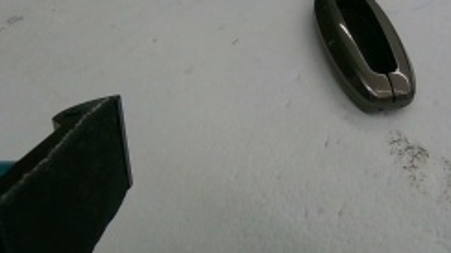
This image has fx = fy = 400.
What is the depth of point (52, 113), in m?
0.182
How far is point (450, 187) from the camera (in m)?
0.165
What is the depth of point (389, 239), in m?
0.150
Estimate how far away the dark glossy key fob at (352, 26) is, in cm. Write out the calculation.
True size ≈ 3.7 cm
Endpoints: (321, 41), (384, 12)
Apparent size = √((384 - 321)² + (41 - 12)²) = 69 px
Depth = focal length × true size / apparent size = 400 × 3.7 / 69 = 21.4 cm
